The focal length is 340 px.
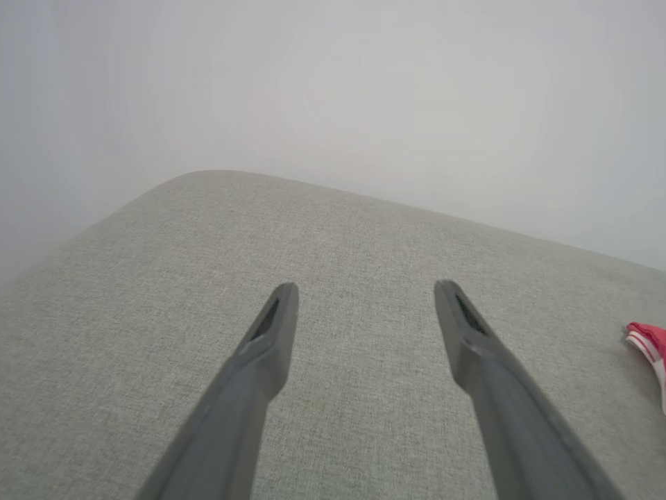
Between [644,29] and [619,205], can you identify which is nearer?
[644,29]

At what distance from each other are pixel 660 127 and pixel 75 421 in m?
0.82

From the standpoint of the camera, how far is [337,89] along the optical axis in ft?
1.76

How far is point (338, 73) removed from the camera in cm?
52.2

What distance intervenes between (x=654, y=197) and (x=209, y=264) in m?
0.77

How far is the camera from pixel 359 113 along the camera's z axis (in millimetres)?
552

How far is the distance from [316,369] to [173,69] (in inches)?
21.25

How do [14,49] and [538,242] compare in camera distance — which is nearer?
[538,242]

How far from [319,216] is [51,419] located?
10.39 inches

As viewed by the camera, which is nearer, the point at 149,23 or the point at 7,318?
the point at 7,318

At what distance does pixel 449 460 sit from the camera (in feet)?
0.61

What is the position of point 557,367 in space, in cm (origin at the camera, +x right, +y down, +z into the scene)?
(16.4, 8.6, 23.2)

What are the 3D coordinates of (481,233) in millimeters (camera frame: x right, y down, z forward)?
(170, -19, 372)

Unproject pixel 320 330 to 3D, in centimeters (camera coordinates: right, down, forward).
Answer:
(-0.8, 5.8, 24.8)

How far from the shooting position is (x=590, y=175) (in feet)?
1.84

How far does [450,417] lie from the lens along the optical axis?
20.5 cm

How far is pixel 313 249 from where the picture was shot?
1.062 ft

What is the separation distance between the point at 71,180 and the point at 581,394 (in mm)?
834

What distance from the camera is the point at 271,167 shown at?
2.029 ft

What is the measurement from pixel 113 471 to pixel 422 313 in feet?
0.69

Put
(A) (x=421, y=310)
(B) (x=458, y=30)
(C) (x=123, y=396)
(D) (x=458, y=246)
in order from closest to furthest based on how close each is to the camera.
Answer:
(C) (x=123, y=396)
(A) (x=421, y=310)
(D) (x=458, y=246)
(B) (x=458, y=30)

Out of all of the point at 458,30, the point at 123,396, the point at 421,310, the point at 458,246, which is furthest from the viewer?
the point at 458,30

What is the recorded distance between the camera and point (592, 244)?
2.049 feet
